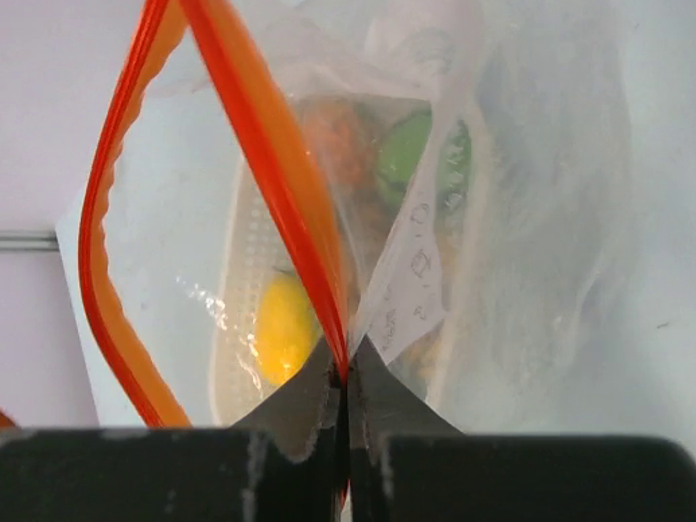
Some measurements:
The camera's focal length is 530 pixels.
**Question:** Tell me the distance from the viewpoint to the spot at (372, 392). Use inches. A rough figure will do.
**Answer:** 4in

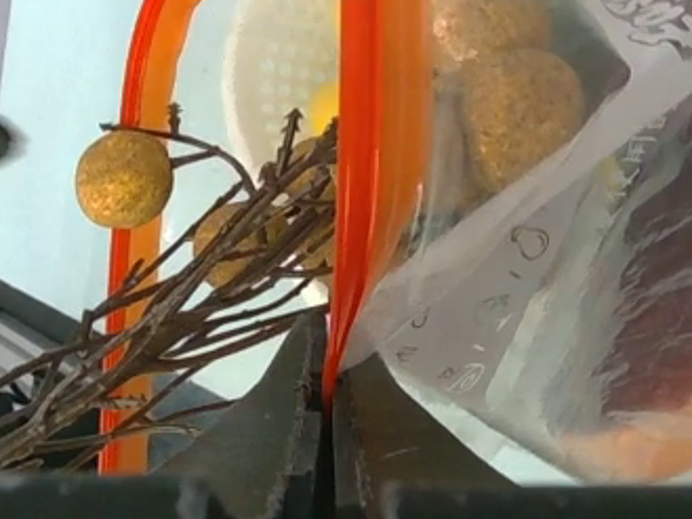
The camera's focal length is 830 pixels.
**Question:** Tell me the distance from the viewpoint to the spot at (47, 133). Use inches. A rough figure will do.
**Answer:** 29in

